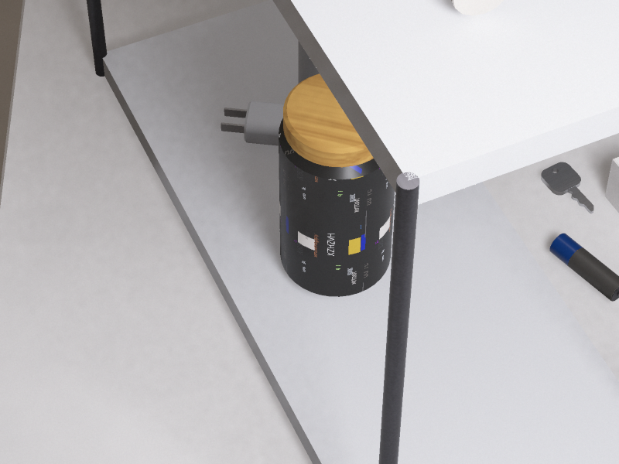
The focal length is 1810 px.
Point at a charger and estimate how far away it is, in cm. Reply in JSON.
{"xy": [257, 122], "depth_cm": 110.9}
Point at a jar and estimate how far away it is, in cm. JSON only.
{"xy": [330, 197], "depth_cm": 97.2}
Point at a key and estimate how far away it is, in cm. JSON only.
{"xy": [565, 183], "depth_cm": 112.1}
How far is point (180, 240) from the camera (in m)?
1.096
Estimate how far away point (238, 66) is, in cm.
116.5
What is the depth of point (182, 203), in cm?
109.2
